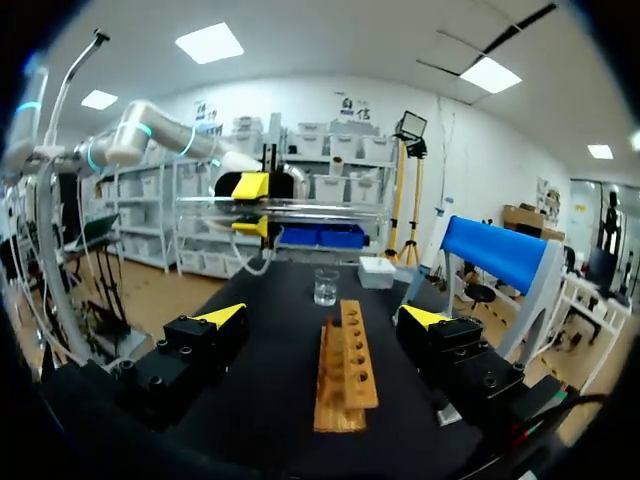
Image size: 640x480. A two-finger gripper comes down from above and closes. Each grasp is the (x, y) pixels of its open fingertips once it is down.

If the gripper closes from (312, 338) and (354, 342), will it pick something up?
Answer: No

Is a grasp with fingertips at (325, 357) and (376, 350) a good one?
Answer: Yes

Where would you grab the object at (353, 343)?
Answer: [[334, 352], [369, 353]]

